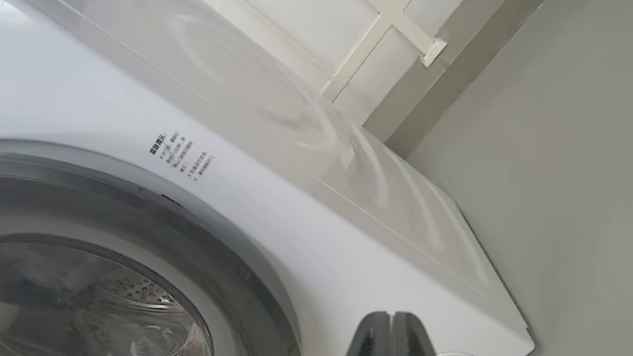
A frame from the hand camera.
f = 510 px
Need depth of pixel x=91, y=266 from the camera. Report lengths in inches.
Approximately 19.4in.
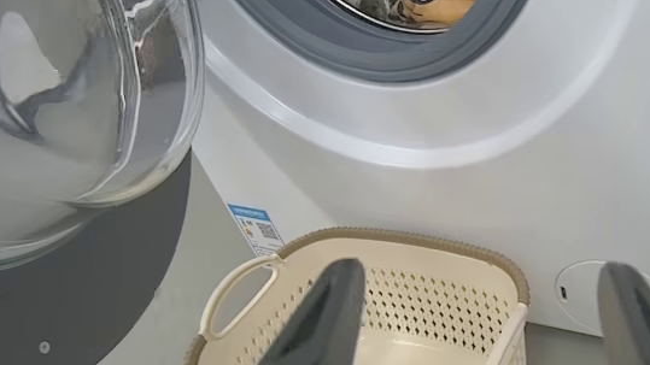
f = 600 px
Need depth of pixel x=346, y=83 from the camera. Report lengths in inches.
Approximately 20.7in.
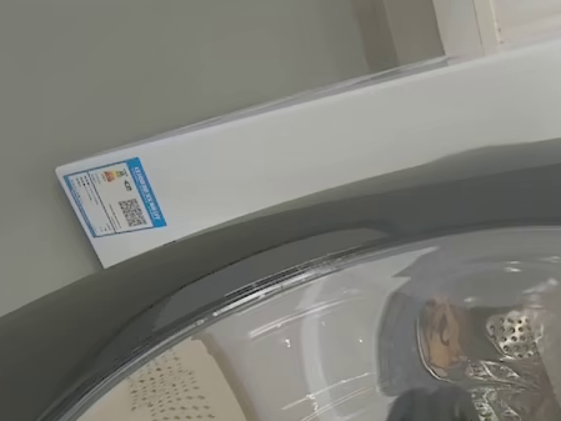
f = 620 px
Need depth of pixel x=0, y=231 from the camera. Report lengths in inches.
Approximately 24.5in.
